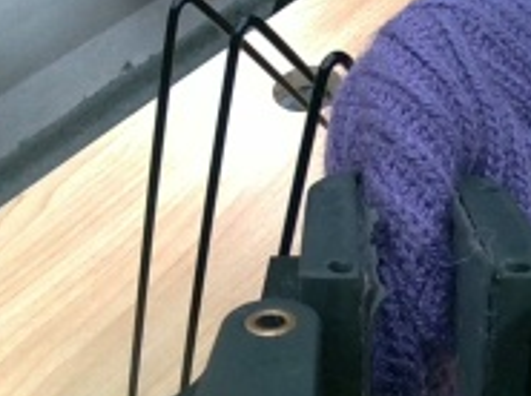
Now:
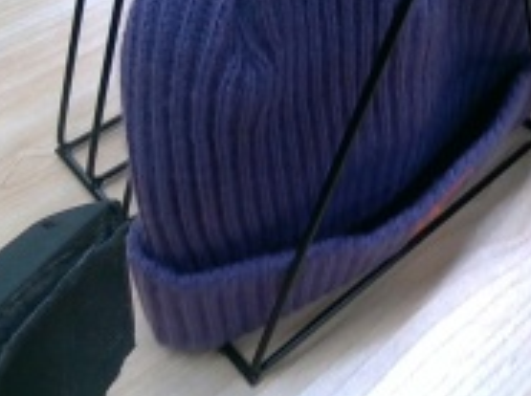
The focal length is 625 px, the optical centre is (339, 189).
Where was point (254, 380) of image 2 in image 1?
out of view
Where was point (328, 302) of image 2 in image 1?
out of view
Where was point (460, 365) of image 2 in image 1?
out of view
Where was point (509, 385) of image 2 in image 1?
out of view
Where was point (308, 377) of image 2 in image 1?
out of view
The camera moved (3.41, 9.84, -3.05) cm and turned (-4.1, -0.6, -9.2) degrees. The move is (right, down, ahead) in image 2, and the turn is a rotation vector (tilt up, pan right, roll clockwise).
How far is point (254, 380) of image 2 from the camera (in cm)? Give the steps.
Match in image 1: out of view, so can't triangulate
Depth ≈ 23.9 cm
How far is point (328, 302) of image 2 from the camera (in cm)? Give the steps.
Match in image 1: out of view, so can't triangulate
Depth ≈ 26.1 cm
